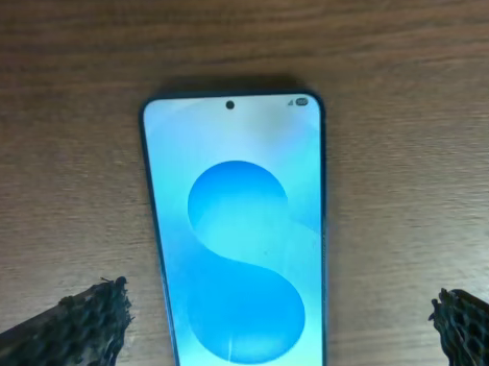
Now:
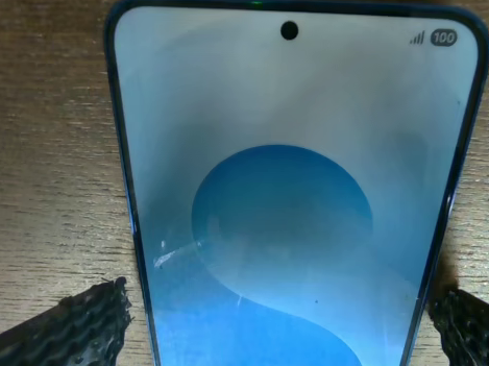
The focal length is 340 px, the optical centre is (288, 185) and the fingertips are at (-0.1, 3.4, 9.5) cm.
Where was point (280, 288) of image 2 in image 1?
[242, 248]
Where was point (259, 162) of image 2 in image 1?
[223, 173]
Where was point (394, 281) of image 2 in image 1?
[307, 233]
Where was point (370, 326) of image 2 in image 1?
[299, 266]
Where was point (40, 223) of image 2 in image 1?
[91, 228]
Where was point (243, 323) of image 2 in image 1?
[223, 276]
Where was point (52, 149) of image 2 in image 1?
[104, 179]
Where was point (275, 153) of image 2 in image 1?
[231, 168]
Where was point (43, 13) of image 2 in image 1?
[102, 106]
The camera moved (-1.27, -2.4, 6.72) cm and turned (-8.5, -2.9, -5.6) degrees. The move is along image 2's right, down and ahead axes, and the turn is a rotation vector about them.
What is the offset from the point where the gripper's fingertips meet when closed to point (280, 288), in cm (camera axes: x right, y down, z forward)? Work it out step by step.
Match in image 1: (242, 248)
Lens distortion: small
Corrected for the turn = (242, 248) rotated by (8.5, 2.9, 5.6) degrees = (257, 193)
Shift in y = 193 - 288 = -95 px
Pixels from centre = 193 - 185 = 8 px
Depth = (focal length * move down - pixels from centre * move ahead) / shift = (340 * (-2.4) - 8 * 6.72) / (-95) = (-816 - 53.76) / (-95) = -869.76 / (-95) = 9.2 cm
Right of the camera = (x - centre x) * depth / focal length = (280 - 288) * 9.2 / 340 = -0.2 cm
Down from the camera = (y - centre y) * depth / focal length = (288 - 185) * 9.2 / 340 = 2.8 cm
From the fingertips = (right, down, depth) - fingertips = (-0.2, 2.8, 9.2) - (-0.1, 3.4, 9.5) = (-0.1, -0.6, -0.3) cm
Between the fingers? yes
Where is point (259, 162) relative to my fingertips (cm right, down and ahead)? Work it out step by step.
Match in image 1: (223, 173)
Lens distortion: small
Corrected for the turn = (223, 173) rotated by (8.5, 2.9, 5.6) degrees = (244, 117)
Shift in y = 117 - 162 = -45 px
Pixels from centre = 117 - 185 = -68 px
Depth = (focal length * move down - pixels from centre * move ahead) / shift = (340 * (-2.4) - (-68) * 6.72) / (-45) = (-816 - (-456.96)) / (-45) = -359.04 / (-45) = 8.0 cm
Right of the camera = (x - centre x) * depth / focal length = (259 - 288) * 8.0 / 340 = -0.7 cm
Down from the camera = (y - centre y) * depth / focal length = (162 - 185) * 8.0 / 340 = -0.5 cm
From the fingertips = (right, down, depth) - fingertips = (-0.7, -0.5, 8.0) - (-0.1, 3.4, 9.5) = (-0.6, -3.9, -1.5) cm
Between the fingers? no
